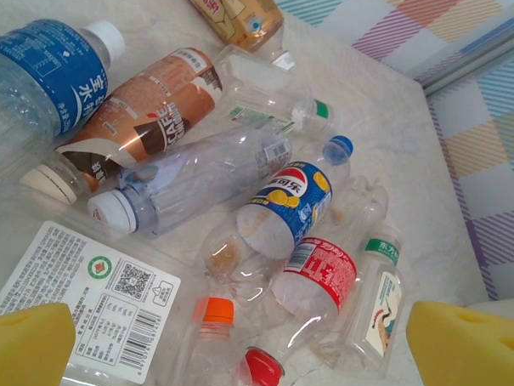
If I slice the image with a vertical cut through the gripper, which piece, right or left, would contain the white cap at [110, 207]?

left

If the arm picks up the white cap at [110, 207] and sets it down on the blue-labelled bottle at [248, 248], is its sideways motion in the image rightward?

yes

